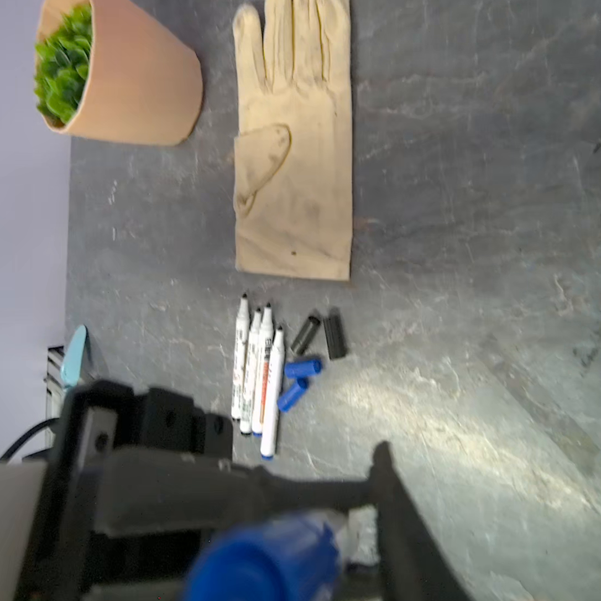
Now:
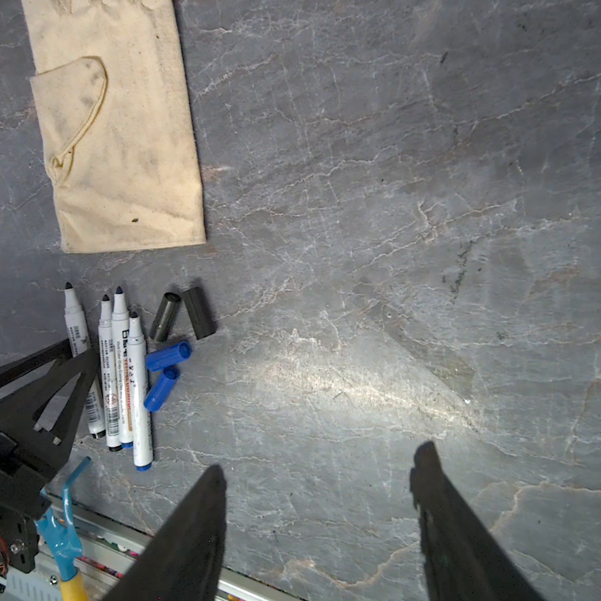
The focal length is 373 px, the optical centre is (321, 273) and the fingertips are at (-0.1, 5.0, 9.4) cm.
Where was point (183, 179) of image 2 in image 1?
[338, 226]
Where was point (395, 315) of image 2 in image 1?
[518, 376]
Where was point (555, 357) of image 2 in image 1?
out of view
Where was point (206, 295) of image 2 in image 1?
[342, 323]
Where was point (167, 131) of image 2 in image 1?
[331, 186]
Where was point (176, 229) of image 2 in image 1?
[326, 265]
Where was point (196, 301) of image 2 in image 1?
[333, 326]
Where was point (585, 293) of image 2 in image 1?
out of view
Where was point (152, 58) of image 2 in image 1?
[329, 130]
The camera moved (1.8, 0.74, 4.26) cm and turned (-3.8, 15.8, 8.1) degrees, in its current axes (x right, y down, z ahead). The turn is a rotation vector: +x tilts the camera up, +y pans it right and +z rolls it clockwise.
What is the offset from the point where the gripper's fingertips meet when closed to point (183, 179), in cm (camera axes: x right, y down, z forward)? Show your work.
In image 1: (338, 226)
Lens distortion: small
Without the rotation = (338, 226) rotated by (3.8, -15.8, -8.1) degrees = (224, 204)
Parallax in x = 224 - 183 = 41 px
Pixels from centre = 224 - 321 = -97 px
Depth = (focal length * move right - pixels from centre * move ahead) / parallax = (373 * 1.8 - (-97) * 4.26) / 41 = (671.4 - (-413.22)) / 41 = 1084.62 / 41 = 26.5 cm
Right of the camera ≈ -9.9 cm
Down from the camera ≈ -6.2 cm
From the fingertips = (right, down, depth) - fingertips = (-9.9, -6.2, 26.5) - (-0.1, 5.0, 9.4) = (-9.8, -11.2, 17.1) cm
If I closed now, would that point be between the fingertips? no
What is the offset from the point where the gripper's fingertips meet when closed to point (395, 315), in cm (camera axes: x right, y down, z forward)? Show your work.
In image 1: (518, 376)
Lens distortion: small
Without the rotation = (518, 376) rotated by (3.8, -15.8, -8.1) degrees = (408, 322)
Parallax in x = 408 - 395 = 13 px
Pixels from centre = 408 - 321 = 87 px
Depth = (focal length * move right - pixels from centre * move ahead) / parallax = (373 * 1.8 - 87 * 4.26) / 13 = (671.4 - 370.62) / 13 = 300.78 / 13 = 23.1 cm
Right of the camera = (x - centre x) * depth / focal length = (395 - 321) * 23.1 / 373 = 4.6 cm
Down from the camera = (y - centre y) * depth / focal length = (315 - 273) * 23.1 / 373 = 2.6 cm
From the fingertips = (right, down, depth) - fingertips = (4.6, 2.6, 23.1) - (-0.1, 5.0, 9.4) = (4.7, -2.4, 13.7) cm
If I closed now, would that point be between the fingertips? no
